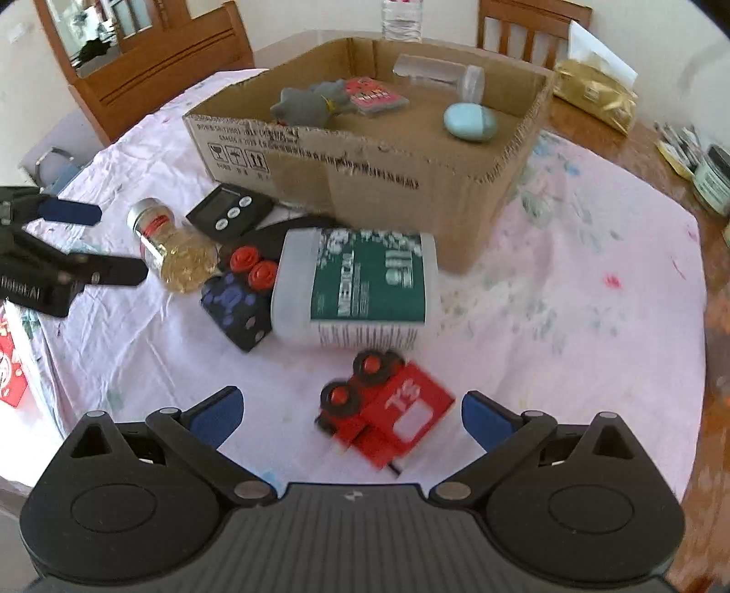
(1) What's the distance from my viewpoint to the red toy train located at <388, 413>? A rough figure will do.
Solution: Roughly 13 centimeters.
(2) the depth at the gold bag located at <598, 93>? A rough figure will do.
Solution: Estimated at 29 centimeters.
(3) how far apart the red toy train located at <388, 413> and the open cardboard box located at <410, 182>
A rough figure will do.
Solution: About 11 centimeters, straight-line.
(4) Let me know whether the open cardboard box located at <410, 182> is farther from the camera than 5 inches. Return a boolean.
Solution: True
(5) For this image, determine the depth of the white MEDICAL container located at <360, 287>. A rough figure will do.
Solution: 16 centimeters or so.
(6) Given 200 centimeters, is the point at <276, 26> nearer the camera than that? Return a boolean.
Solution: True
